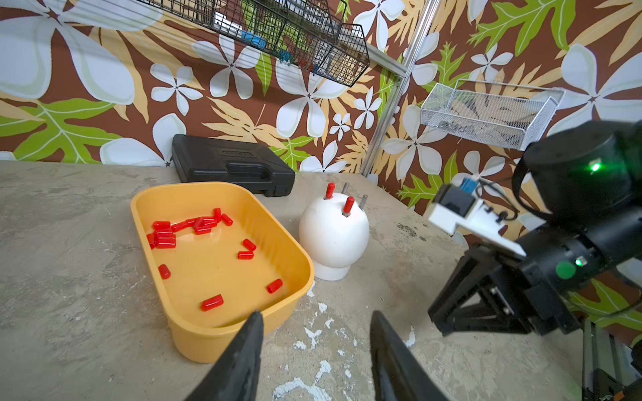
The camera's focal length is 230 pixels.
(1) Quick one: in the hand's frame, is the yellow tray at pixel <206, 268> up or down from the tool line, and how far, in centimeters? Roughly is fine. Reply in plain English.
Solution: For the arm to point straight at the yellow tray at pixel <206, 268>, its up/down shift in the gripper frame is 13 cm down.
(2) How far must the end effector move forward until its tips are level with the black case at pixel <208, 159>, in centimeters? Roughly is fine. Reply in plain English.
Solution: Measured along the approach axis, the fingertips are short of the black case at pixel <208, 159> by 37 cm.
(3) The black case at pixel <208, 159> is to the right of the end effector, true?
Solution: no
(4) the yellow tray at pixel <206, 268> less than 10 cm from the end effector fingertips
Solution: no
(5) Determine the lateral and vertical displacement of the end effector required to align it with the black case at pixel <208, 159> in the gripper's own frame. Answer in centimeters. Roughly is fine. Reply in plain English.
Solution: Aligning the claw with the black case at pixel <208, 159> in the tool frame takes 22 cm left and 5 cm down.
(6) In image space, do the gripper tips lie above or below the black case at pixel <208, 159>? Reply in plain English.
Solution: The gripper tips appear below the black case at pixel <208, 159> in the frame.
